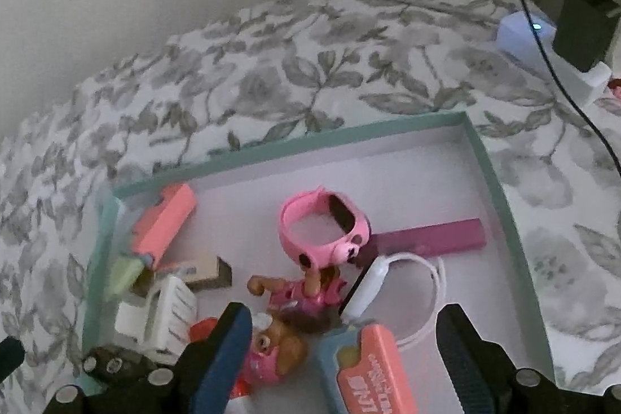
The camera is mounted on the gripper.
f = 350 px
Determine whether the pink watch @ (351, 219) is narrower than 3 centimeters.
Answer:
nope
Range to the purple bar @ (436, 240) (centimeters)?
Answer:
about 20.2 centimeters
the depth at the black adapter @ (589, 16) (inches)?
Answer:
about 7.2 inches
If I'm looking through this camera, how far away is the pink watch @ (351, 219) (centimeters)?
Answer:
about 20.1 centimeters
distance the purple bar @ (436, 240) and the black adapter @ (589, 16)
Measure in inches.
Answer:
about 8.6 inches
